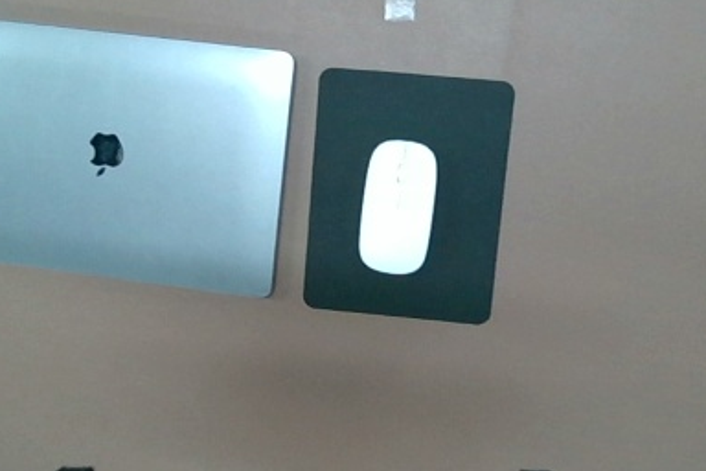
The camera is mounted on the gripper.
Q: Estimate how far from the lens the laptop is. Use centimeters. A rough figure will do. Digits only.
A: 61
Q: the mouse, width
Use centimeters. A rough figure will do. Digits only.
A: 6
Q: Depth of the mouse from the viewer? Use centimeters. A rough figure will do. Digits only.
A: 61
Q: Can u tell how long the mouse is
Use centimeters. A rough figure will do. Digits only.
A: 11
